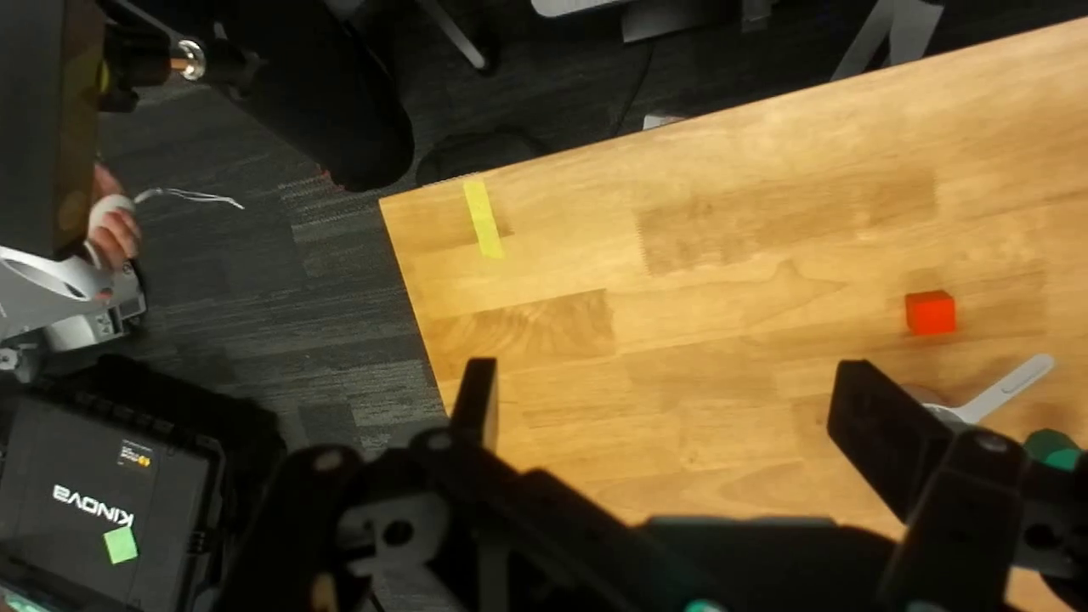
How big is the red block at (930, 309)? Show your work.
Real size ≈ 3.9 cm
Edges: (929, 292), (932, 334)
Size in pixels = √((932 - 929)² + (334 - 292)²) = 42 px
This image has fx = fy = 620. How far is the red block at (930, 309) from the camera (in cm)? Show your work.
Distance from the camera = focal length × real size / size in pixels = 620 × 3.9 / 42 = 57.6 cm
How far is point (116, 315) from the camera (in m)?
1.73
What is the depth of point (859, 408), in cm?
14.6
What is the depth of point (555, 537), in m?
0.08
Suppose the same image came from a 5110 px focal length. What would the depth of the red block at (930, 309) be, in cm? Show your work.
Distance from the camera = focal length × real size / size in pixels = 5110 × 3.9 / 42 = 474.5 cm
